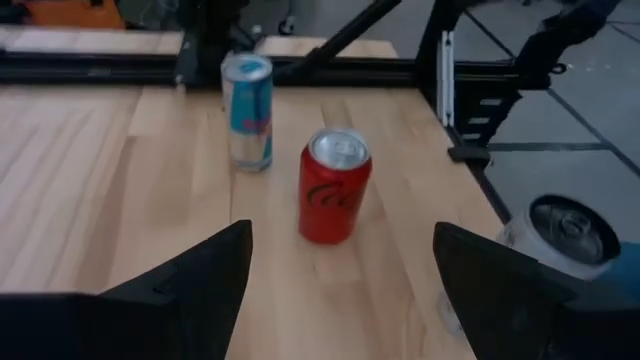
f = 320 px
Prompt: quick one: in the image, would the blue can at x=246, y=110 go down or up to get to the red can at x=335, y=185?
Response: down

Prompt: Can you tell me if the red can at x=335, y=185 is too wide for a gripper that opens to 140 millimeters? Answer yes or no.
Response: No

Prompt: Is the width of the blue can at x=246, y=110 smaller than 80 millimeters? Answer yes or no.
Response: Yes

